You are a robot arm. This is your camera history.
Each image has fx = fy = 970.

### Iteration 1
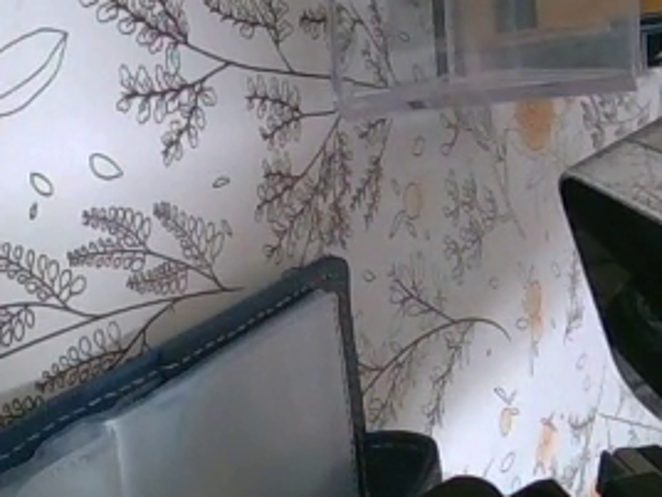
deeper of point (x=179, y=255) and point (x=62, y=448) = point (x=179, y=255)
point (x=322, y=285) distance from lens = 0.194 m
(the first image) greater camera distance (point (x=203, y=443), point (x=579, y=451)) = point (x=579, y=451)

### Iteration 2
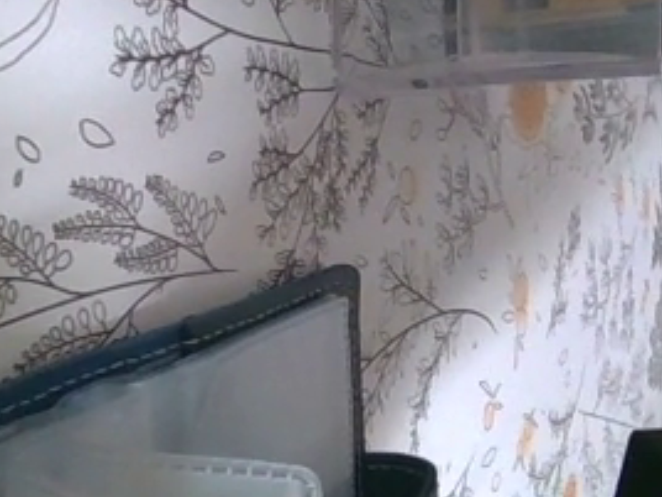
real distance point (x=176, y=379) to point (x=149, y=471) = 0.032 m
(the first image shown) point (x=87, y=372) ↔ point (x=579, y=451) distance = 0.257 m
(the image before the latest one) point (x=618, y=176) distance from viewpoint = 0.126 m
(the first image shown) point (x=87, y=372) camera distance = 0.138 m
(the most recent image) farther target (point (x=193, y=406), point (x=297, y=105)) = point (x=297, y=105)
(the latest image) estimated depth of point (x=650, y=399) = 0.505 m
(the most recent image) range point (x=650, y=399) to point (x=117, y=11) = 0.431 m
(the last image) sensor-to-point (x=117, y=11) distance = 0.133 m
